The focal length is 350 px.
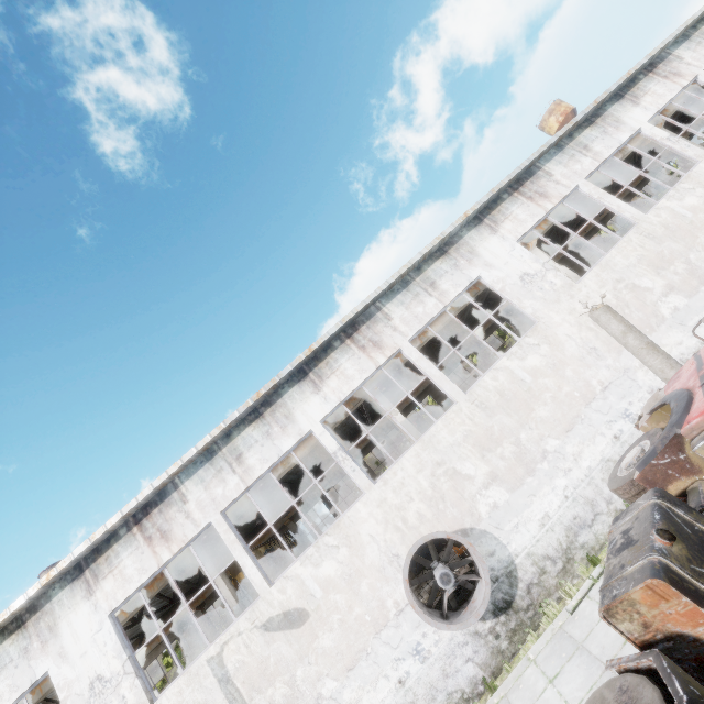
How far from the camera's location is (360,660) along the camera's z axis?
9.27m

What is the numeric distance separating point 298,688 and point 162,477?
6.90 meters

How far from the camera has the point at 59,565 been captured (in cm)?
1045

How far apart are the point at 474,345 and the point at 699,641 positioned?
26032 mm

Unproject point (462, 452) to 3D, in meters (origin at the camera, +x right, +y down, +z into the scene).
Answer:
(3.40, 3.09, 10.81)

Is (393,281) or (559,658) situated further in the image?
(393,281)

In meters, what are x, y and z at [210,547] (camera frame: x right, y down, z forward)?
(-5.53, 7.64, 13.78)

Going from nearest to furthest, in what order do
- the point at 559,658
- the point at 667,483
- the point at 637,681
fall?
1. the point at 637,681
2. the point at 667,483
3. the point at 559,658

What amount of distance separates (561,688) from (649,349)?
23.0 feet

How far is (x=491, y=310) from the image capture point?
2947 cm

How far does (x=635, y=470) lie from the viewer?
5.34m

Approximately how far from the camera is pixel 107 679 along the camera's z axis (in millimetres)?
9703

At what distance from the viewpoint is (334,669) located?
30.4ft

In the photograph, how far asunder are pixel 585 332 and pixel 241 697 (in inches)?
578

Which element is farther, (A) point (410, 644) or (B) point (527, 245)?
(B) point (527, 245)

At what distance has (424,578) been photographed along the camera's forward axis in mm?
9984

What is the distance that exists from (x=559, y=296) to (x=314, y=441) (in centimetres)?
1058

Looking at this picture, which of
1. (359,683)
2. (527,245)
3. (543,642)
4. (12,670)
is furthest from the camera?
(527,245)

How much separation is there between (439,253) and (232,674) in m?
14.6

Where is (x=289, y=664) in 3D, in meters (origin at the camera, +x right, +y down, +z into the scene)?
(-1.66, 8.36, 9.40)

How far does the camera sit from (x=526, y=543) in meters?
9.81

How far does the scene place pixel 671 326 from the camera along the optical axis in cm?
1152

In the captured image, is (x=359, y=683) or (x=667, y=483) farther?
(x=359, y=683)
